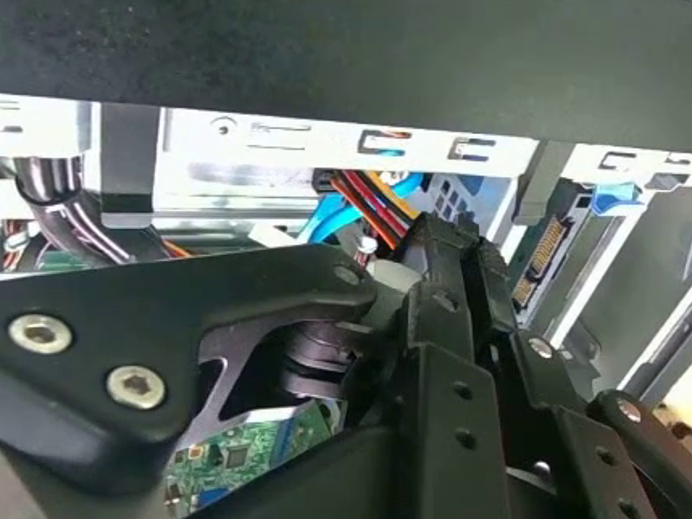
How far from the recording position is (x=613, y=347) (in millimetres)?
284

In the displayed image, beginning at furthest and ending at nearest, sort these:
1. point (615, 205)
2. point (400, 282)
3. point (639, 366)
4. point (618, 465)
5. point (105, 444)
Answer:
point (639, 366) > point (615, 205) > point (400, 282) > point (618, 465) > point (105, 444)

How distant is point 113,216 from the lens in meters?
0.121

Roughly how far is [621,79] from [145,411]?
0.395 ft

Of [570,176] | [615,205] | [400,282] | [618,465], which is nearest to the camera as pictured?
[618,465]

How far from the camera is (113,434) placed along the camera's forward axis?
2.63 inches

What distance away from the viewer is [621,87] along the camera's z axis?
140 mm

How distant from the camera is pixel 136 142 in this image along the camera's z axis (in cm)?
11.5

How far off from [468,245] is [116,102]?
8.4cm

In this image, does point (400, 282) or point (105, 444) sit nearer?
point (105, 444)

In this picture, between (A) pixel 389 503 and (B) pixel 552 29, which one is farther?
(B) pixel 552 29

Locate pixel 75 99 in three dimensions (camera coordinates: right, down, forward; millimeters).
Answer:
(-40, -24, 100)

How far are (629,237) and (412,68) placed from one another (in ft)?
0.635

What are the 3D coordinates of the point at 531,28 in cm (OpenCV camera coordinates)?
(3.5, -4.4, 12.2)

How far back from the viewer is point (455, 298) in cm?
12.5

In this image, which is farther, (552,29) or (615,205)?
(615,205)

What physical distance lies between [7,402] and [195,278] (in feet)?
0.105

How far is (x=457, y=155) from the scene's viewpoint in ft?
0.462

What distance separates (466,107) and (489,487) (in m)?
0.079

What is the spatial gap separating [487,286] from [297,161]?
0.162 feet

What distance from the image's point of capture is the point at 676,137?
0.156m

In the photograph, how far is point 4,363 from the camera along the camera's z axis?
0.068 meters

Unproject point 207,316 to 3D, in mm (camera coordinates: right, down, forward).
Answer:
(-19, 8, 88)
